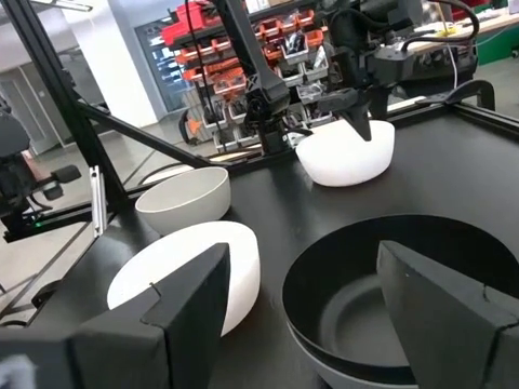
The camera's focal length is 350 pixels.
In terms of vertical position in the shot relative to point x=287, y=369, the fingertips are further up.
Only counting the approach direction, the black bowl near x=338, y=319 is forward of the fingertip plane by 16.1 cm.
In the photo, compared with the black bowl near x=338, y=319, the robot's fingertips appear higher.
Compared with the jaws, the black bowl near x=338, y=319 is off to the right.
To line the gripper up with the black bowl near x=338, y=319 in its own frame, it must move 15.9 cm down.
